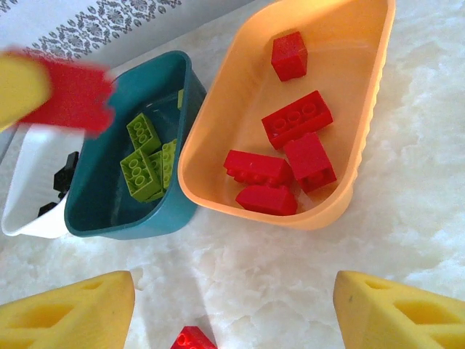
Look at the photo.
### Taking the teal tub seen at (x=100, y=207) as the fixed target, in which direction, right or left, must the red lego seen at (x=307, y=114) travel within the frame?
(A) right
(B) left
(B) left

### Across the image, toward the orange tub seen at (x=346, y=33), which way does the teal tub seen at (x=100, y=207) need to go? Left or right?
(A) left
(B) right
(B) right

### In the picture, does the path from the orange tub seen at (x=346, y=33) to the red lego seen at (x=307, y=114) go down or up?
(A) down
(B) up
(A) down

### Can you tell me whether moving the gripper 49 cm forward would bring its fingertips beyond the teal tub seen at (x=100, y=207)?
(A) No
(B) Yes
(B) Yes

